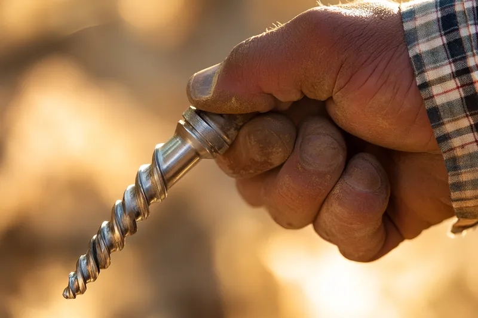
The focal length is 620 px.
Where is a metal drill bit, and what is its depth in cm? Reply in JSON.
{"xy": [154, 187], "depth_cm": 23.4}
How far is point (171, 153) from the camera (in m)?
0.23
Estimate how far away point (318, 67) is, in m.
0.23
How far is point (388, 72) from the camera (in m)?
0.23
